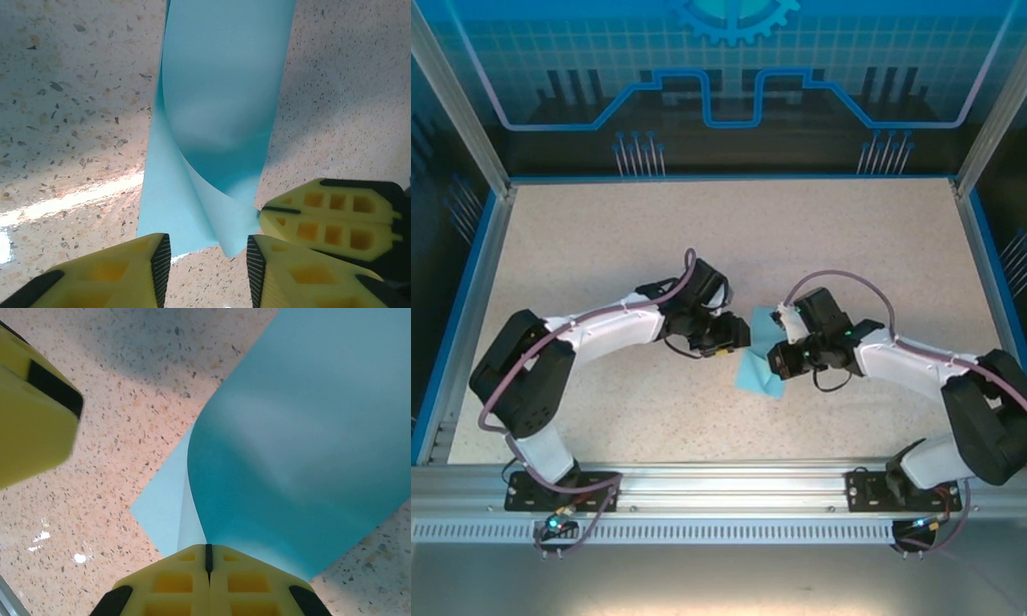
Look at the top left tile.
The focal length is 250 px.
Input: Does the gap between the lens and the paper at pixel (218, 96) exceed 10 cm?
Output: yes
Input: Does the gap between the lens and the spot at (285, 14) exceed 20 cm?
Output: no
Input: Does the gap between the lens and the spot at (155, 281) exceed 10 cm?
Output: no
